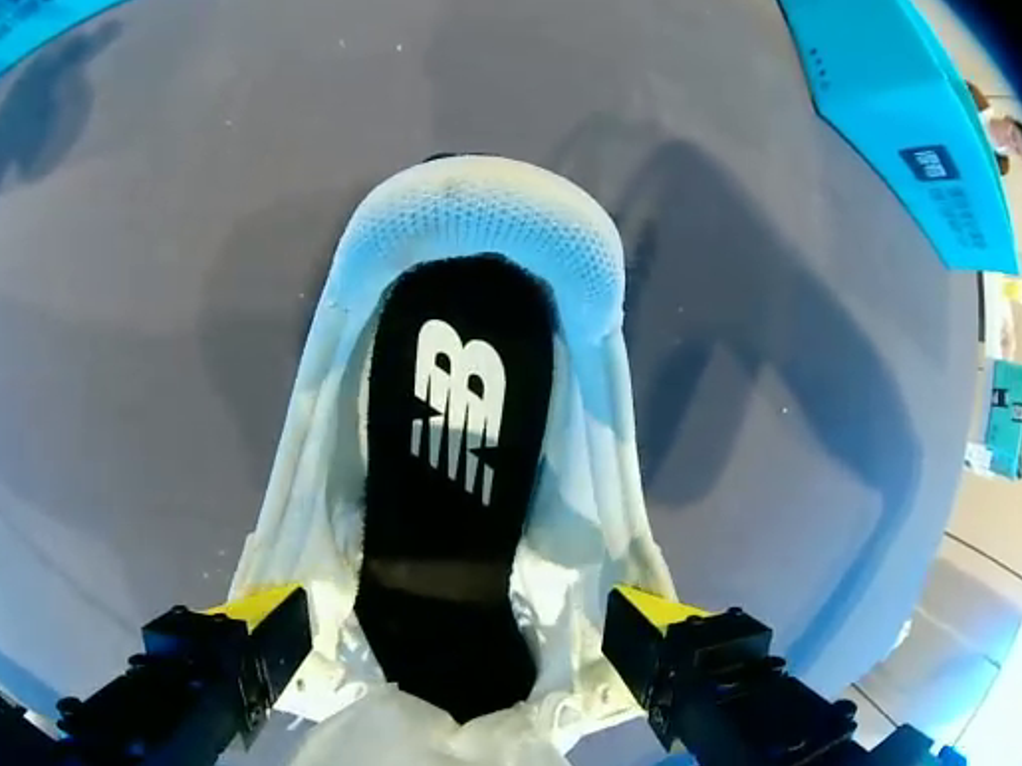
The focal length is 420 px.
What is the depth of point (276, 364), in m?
0.160
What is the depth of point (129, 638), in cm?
18.3
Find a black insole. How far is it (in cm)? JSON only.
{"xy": [463, 340], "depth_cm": 12.6}
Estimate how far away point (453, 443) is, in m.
0.137
